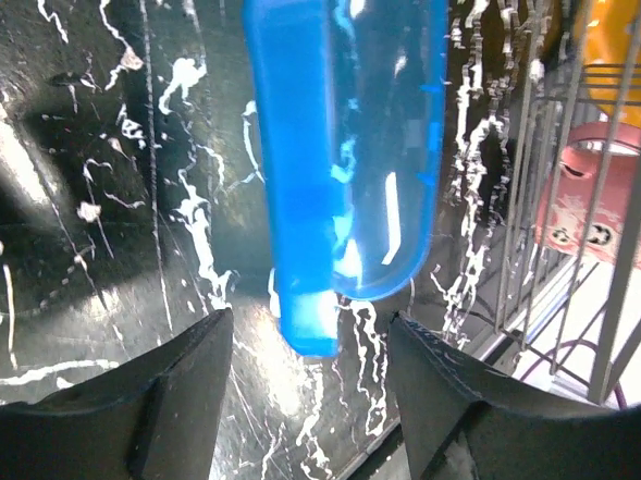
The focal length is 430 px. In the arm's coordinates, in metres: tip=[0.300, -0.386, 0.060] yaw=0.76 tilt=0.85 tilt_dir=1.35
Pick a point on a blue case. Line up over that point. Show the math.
Blue case: pixel (348, 73)
Where the gripper would land: (303, 316)
Error right in the picture ≈ 0.069 m
Error up in the picture ≈ 0.079 m
Picture right, in the arm's axes = (cos(yaw), sin(yaw)) = (cos(0.76), sin(0.76)) = (0.725, 0.689)
Picture up, in the arm's axes = (-sin(yaw), cos(yaw)) = (-0.689, 0.725)
Move = error right × picture right + error up × picture up = 0.069 × (0.725, 0.689) + 0.079 × (-0.689, 0.725) = (-0.004, 0.105) m
Goal = tip + move = (0.300, -0.386) + (-0.004, 0.105) = (0.296, -0.281) m
Length of the move = √((-0.004)² + 0.105²) = 0.105 m
Lined up before the move (within 0.02 m)? 0.105 ≥ 0.02, so no
